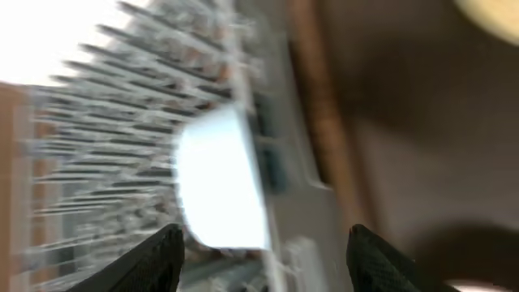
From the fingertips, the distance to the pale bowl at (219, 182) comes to 6.8 centimeters.
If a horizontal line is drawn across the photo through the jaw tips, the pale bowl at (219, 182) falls above it.
